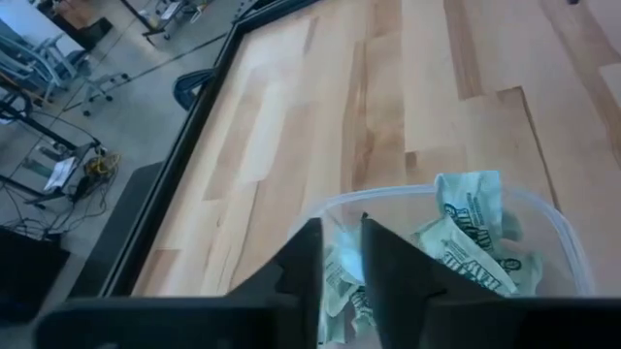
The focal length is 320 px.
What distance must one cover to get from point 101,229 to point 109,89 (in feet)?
7.602

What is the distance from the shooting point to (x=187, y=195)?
1.166 ft

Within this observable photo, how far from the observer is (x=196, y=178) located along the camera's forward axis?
1.194 ft

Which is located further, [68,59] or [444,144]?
[68,59]

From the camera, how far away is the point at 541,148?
0.650 ft

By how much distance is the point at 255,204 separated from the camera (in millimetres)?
295

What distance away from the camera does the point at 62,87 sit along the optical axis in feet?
11.585

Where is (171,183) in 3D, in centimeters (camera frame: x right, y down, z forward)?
(-16.8, 0.7, 37.1)

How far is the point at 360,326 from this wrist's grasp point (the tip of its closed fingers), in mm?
81

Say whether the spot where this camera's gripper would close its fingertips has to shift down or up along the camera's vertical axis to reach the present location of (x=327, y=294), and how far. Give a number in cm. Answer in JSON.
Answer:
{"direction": "down", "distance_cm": 4.9}

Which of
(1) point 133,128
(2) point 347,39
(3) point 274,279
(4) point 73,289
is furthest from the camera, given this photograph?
(1) point 133,128

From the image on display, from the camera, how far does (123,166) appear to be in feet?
8.162

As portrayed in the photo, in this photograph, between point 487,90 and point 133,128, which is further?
point 133,128

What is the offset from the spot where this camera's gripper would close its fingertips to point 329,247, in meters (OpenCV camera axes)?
(0.000, 0.026, 0.092)

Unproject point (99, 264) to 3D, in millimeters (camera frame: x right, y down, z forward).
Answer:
(-1299, 529, 1893)

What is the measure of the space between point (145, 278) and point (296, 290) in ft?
1.023

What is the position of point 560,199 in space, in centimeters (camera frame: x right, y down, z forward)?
(14.1, 1.2, 17.8)

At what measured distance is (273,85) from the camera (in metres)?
0.396

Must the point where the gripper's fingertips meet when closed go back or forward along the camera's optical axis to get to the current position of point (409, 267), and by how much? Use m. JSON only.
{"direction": "back", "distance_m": 0.039}

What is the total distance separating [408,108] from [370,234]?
0.205 m

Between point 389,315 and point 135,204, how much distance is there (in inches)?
92.39

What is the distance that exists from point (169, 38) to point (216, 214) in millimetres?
4257

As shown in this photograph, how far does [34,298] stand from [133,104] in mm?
1962

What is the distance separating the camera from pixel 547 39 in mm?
240

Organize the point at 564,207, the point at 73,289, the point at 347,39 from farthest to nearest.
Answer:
the point at 73,289
the point at 347,39
the point at 564,207

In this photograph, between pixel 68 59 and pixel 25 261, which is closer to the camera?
pixel 25 261

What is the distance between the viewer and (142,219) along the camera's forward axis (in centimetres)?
34.4
